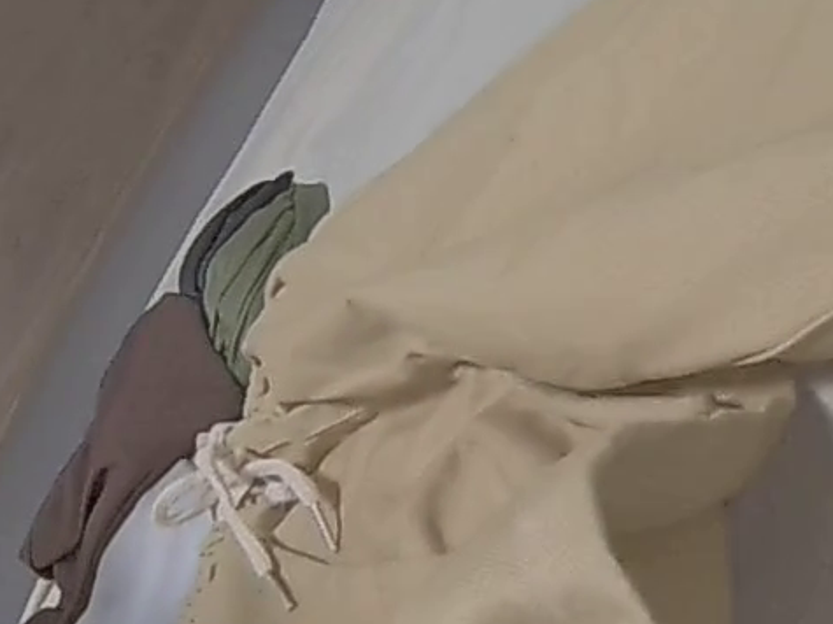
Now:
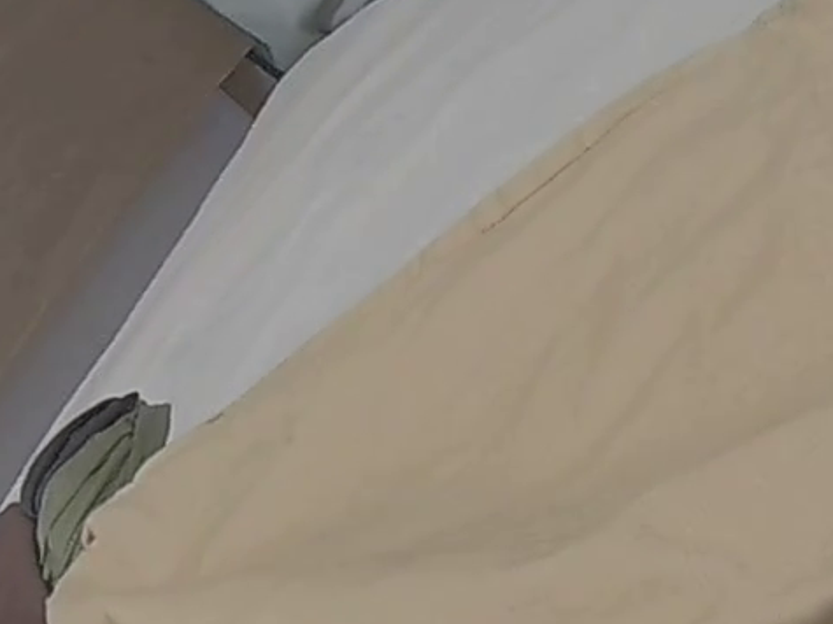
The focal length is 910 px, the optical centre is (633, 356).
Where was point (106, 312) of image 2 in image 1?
[230, 122]
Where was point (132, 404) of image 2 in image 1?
[286, 183]
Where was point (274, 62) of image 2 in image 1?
out of view
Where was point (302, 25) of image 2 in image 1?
out of view
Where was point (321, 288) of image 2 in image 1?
[491, 40]
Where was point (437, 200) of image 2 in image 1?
out of view
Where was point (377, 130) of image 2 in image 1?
out of view
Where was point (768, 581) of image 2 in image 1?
out of view
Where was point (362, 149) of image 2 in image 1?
out of view
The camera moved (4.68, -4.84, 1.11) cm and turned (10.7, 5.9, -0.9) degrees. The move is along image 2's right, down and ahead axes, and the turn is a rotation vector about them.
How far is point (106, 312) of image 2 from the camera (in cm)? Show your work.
Same point in image 1: (230, 122)
Lens distortion: too large to triangulate
Depth by eye ≈ 110.5 cm
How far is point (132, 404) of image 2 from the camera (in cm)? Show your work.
Same point in image 1: (286, 183)
Lens distortion: too large to triangulate
Depth by eye ≈ 60.2 cm
